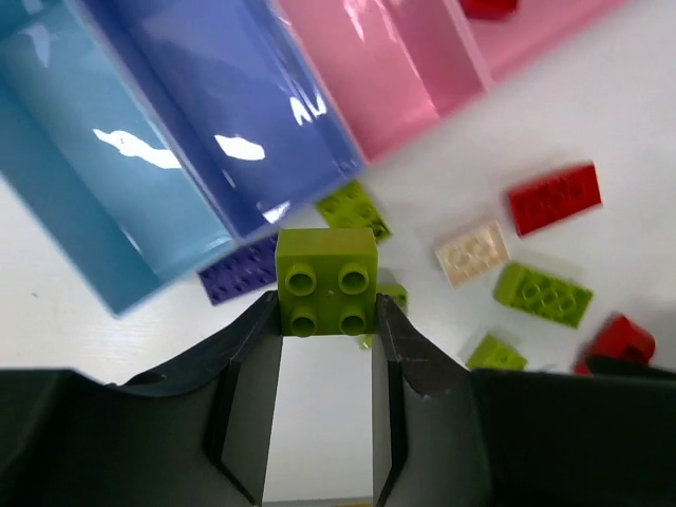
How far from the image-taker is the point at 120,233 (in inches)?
10.23

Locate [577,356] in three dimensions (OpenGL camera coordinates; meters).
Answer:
(0.197, -0.082, -0.339)

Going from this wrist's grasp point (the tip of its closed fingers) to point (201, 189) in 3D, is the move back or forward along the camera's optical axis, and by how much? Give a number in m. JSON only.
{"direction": "forward", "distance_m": 0.051}

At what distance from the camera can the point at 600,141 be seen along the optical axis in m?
0.297

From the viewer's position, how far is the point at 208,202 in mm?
201

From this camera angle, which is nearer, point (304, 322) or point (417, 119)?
point (304, 322)

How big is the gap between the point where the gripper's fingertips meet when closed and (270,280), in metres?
0.135

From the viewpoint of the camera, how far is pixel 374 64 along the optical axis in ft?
0.857

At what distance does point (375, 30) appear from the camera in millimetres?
257

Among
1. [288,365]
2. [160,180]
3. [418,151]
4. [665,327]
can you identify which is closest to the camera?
[160,180]

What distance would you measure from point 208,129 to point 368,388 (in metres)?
0.217

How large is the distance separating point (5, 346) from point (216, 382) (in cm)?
28.5

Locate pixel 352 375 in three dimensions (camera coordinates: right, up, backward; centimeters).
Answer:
(1.1, -8.9, -31.4)

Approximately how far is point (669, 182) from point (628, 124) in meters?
0.059

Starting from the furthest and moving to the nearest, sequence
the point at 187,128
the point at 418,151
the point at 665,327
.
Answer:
the point at 665,327, the point at 418,151, the point at 187,128

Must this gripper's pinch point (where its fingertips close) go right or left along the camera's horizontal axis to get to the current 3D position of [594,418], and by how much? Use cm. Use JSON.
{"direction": "right", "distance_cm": 2.6}

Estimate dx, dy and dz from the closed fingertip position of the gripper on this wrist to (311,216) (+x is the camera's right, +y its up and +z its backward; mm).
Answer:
(-12, 45, -132)

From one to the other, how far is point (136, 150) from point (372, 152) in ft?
0.485

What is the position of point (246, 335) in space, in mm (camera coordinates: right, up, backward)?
(-23, -19, -103)

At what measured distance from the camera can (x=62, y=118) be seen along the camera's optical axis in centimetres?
24.4

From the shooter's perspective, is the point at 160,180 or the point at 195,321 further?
the point at 195,321

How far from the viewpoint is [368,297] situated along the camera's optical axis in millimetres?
138

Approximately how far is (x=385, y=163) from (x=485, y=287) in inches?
4.79

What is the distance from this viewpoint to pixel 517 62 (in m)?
0.268

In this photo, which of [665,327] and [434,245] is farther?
[665,327]

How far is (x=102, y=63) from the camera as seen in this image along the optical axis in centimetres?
24.1

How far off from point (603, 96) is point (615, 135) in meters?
0.030
